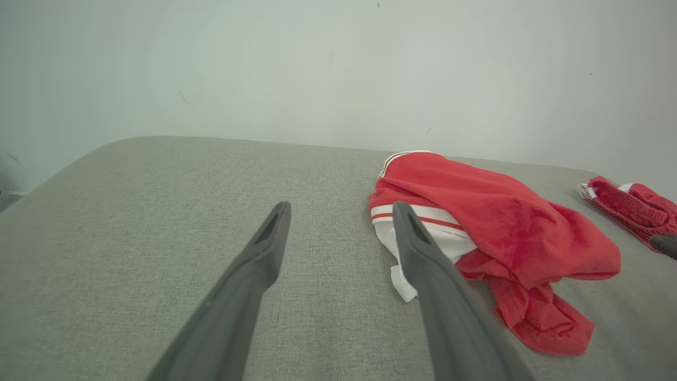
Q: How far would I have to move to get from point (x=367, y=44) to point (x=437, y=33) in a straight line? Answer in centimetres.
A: around 15.0cm
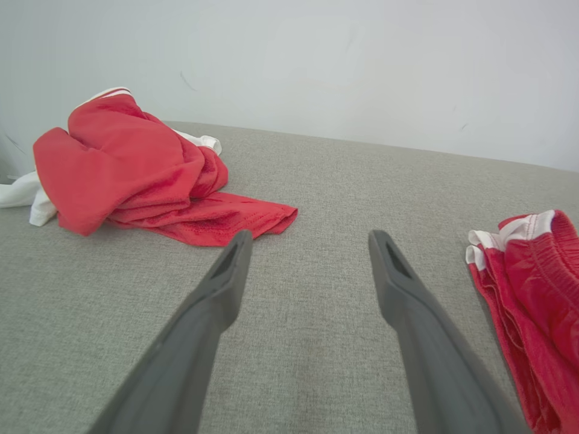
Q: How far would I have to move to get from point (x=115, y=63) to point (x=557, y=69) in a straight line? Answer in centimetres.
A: around 84.1cm
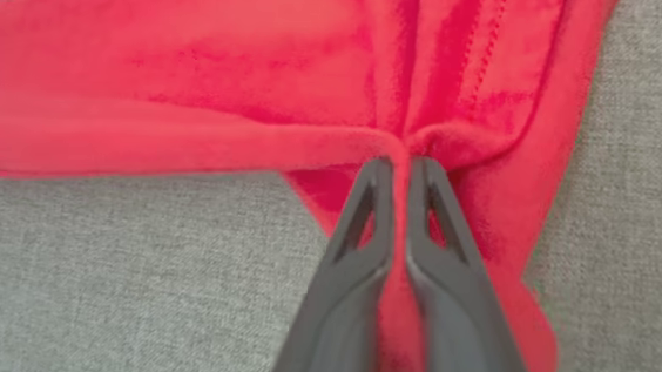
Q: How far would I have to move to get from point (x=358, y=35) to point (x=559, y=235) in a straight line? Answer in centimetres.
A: around 6.9cm
